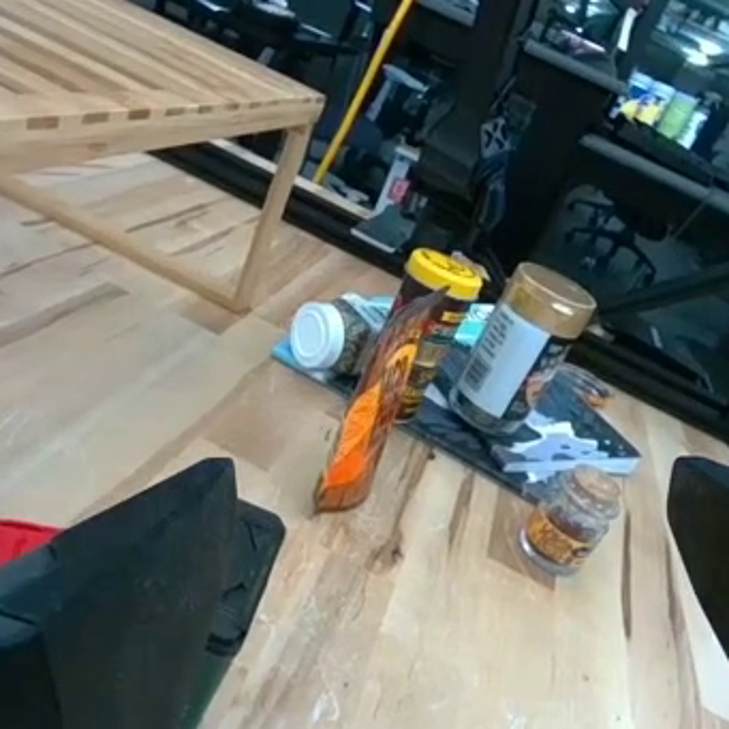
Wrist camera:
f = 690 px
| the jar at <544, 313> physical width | 0.053 m. |
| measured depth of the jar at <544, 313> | 0.441 m. |
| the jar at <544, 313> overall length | 0.116 m. |
